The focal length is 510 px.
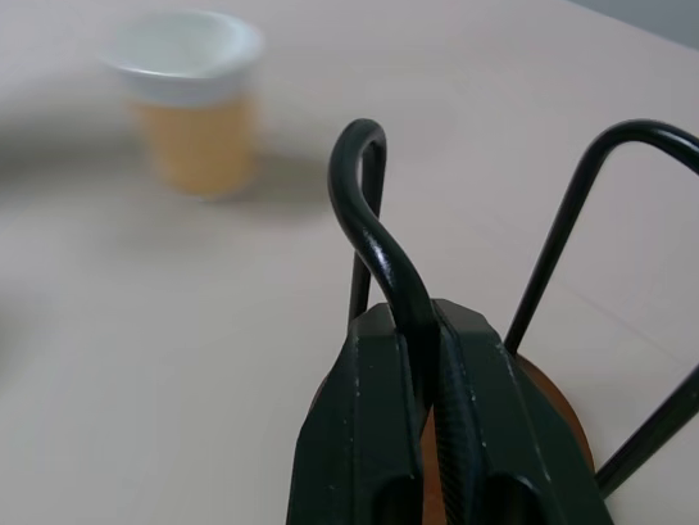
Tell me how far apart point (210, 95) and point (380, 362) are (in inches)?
8.40

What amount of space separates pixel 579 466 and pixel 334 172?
0.058 metres

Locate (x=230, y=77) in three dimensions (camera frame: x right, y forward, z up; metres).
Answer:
(-0.058, 0.247, 0.090)

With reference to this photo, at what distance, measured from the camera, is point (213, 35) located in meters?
0.278

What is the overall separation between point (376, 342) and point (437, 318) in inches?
0.54

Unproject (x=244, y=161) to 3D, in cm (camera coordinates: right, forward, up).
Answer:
(-6.1, 29.3, 5.8)

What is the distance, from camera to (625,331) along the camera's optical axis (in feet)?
0.844

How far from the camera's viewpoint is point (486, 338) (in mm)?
75

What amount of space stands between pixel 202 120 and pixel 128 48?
0.054m

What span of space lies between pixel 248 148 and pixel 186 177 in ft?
0.126

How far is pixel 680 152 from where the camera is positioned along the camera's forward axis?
97mm

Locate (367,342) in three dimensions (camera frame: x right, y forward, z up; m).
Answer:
(0.003, 0.075, -0.012)

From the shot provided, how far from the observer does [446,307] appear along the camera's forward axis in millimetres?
86

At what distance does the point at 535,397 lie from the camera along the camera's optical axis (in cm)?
6.7

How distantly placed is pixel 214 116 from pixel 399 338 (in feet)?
0.703

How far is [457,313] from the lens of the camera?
0.275 feet

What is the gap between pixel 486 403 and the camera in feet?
0.213

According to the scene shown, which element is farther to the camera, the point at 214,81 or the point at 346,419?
the point at 214,81

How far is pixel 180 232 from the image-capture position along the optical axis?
0.935 feet
